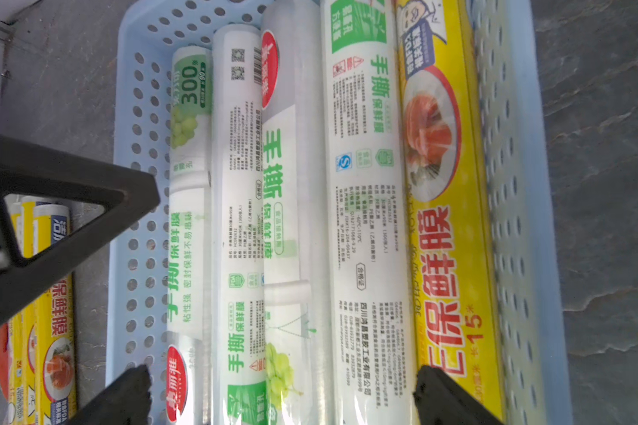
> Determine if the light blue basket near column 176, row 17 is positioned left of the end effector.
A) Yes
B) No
A) Yes
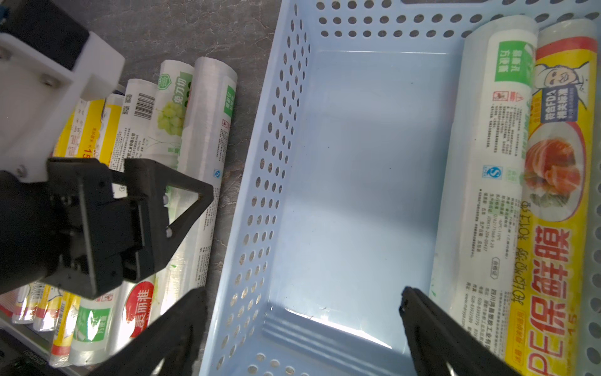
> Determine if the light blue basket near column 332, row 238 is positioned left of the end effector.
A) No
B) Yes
A) No
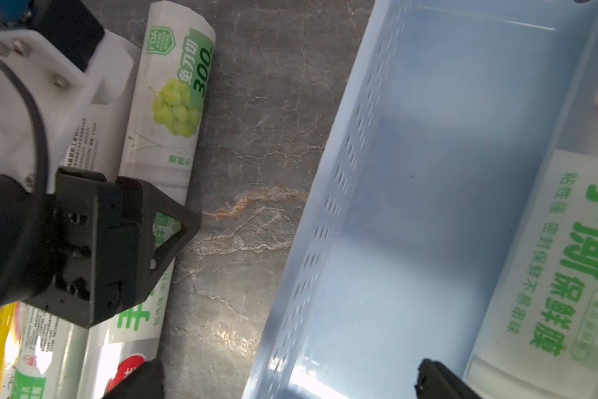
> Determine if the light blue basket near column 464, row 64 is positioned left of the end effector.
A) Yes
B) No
B) No
